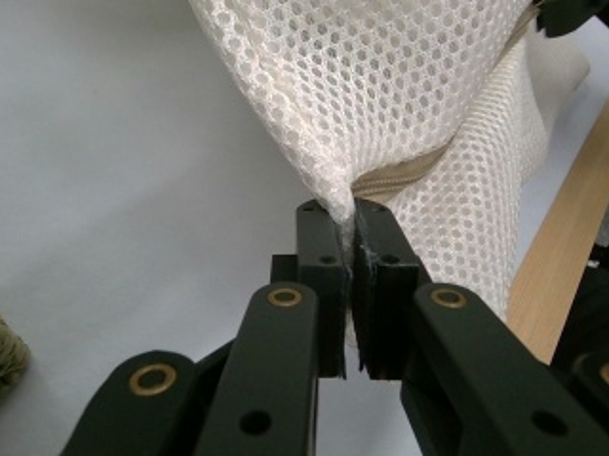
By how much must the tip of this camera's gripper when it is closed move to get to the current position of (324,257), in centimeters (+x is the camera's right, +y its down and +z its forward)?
(-0.5, 0.0, -2.8)

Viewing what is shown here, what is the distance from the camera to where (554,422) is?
0.050 meters

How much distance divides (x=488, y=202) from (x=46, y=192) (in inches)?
6.49

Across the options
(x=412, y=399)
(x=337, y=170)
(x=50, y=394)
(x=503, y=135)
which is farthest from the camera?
(x=503, y=135)

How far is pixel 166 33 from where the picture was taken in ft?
0.667

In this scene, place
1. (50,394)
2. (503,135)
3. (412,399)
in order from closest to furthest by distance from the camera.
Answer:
(412,399)
(50,394)
(503,135)

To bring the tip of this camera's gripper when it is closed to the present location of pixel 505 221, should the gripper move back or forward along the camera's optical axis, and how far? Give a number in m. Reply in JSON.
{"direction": "forward", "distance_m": 0.036}

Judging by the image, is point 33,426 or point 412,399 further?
point 33,426

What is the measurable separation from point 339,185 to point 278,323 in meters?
0.044

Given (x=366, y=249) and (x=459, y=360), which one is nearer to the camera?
(x=459, y=360)

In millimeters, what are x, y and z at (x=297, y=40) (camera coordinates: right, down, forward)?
(-2, -51, 112)

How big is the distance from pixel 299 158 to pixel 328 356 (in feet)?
0.149

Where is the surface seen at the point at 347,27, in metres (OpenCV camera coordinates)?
(0.013, -0.060, 0.122)

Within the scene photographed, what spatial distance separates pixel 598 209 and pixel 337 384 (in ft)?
0.914

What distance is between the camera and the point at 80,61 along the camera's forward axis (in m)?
0.180

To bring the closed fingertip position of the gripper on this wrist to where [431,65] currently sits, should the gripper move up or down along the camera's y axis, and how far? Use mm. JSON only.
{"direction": "up", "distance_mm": 62}

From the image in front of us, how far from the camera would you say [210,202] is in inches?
7.09

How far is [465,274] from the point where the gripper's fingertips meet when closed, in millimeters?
49

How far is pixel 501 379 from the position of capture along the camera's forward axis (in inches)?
2.17

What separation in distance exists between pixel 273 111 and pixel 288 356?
2.33 inches

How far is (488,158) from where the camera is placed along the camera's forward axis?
6.33 inches

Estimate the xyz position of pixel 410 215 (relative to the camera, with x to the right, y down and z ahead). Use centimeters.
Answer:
(3.7, -0.4, 14.7)

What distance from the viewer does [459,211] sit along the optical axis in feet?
0.475

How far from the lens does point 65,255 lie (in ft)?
0.493

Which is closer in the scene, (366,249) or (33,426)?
(366,249)

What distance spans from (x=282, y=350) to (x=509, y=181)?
0.449 feet

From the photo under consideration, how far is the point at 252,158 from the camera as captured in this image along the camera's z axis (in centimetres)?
19.6
